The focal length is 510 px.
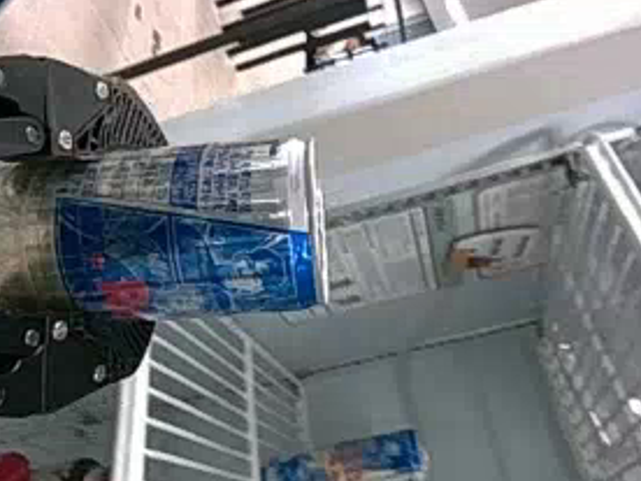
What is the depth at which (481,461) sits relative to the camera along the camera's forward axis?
528 mm

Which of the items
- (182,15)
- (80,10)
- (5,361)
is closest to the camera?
(5,361)

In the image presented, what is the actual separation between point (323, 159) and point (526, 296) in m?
0.295

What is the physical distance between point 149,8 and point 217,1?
116.9cm

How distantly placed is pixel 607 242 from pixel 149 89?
63.36 inches

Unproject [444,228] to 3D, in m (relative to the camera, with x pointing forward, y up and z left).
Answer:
(0.378, 0.009, -0.093)

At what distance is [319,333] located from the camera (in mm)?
508

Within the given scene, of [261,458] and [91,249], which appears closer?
[91,249]

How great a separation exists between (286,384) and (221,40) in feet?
2.825

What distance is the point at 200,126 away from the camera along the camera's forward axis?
0.292m

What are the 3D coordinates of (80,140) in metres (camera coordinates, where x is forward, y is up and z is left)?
(0.145, 0.029, 0.070)

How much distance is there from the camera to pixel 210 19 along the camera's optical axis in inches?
106.11

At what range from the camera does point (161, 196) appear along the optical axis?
14.3cm

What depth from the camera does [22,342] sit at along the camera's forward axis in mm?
121

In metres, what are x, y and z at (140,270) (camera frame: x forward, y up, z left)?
(0.143, -0.009, 0.051)

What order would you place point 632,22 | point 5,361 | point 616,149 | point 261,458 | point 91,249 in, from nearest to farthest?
point 5,361 < point 91,249 < point 632,22 < point 616,149 < point 261,458

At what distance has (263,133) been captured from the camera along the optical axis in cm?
28.3

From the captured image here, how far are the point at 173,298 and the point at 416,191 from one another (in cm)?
21.8

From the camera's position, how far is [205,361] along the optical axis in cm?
39.3

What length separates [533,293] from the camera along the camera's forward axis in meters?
0.492

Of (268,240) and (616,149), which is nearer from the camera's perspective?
(268,240)

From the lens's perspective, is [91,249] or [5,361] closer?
[5,361]

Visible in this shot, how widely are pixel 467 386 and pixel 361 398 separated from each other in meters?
0.122
